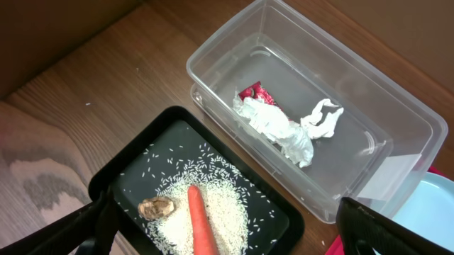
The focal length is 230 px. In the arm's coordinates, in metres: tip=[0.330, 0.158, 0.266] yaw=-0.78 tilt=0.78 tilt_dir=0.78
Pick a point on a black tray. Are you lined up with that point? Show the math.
Black tray: at (175, 130)
Where the gripper would land, going straight down: (222, 205)
Gap right in the picture ≈ -0.083 m
Gap up in the picture ≈ 0.119 m
Picture right, in the arm's axes = (cos(yaw), sin(yaw)) = (cos(-0.78), sin(-0.78)) = (0.711, -0.703)
Picture up, in the arm's axes = (-sin(yaw), cos(yaw)) = (0.703, 0.711)
Move = gap right × picture right + gap up × picture up = -0.083 × (0.711, -0.703) + 0.119 × (0.703, 0.711) = (0.025, 0.143) m
Target = tip + move = (0.330, 0.158) + (0.025, 0.143) = (0.355, 0.301) m
Distance to move = √(0.025² + 0.143²) = 0.145 m
Lined up (within 0.02 m)? 0.145 ≥ 0.02, so no
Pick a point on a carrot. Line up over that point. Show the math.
Carrot: at (206, 241)
Where the gripper would land, going straight down: (222, 205)
Gap right in the picture ≈ -0.022 m
Gap up in the picture ≈ -0.047 m
Picture right, in the arm's axes = (cos(yaw), sin(yaw)) = (cos(-0.78), sin(-0.78)) = (0.711, -0.703)
Picture up, in the arm's axes = (-sin(yaw), cos(yaw)) = (0.703, 0.711)
Move = gap right × picture right + gap up × picture up = -0.022 × (0.711, -0.703) + (-0.047) × (0.703, 0.711) = (-0.049, -0.018) m
Target = tip + move = (0.330, 0.158) + (-0.049, -0.018) = (0.281, 0.140) m
Distance to move = √((-0.049)² + (-0.018)²) = 0.052 m
Already lined up (within 0.02 m)? 0.052 ≥ 0.02, so no
